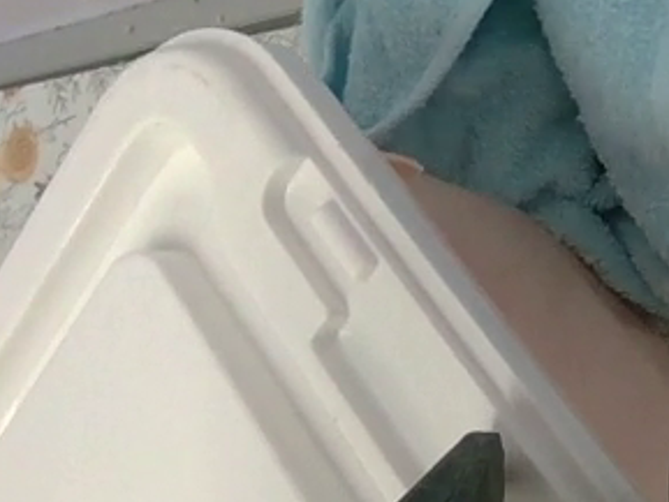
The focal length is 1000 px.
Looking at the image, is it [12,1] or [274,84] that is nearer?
[274,84]

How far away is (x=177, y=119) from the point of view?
0.206 meters

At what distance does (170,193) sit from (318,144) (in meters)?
0.040

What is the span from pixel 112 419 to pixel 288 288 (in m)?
0.054

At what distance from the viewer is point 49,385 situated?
0.754 feet

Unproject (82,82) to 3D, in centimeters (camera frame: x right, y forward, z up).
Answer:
(-11.0, 50.7, 7.6)

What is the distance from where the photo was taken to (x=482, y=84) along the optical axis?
0.265 metres

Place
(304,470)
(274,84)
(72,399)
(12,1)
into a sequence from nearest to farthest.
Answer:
(304,470) → (274,84) → (72,399) → (12,1)

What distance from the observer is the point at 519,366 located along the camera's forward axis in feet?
0.491

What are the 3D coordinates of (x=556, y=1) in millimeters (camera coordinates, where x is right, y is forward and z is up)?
(52, 236, 59)

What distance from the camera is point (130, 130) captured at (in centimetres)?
21.3

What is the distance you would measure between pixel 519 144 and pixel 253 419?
12.3cm

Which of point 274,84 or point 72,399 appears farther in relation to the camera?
point 72,399

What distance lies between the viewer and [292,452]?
0.176 meters

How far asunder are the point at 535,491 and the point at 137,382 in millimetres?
92

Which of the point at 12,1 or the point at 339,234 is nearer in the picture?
the point at 339,234

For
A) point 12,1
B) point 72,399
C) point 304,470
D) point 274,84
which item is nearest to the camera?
point 304,470

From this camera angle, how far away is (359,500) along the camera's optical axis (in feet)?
0.549

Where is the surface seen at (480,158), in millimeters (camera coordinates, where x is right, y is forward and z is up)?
(40, 273, 25)

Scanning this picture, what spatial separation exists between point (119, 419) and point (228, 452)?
0.034 metres

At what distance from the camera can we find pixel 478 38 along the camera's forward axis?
26.0 cm

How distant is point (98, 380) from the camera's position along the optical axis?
21.6 centimetres
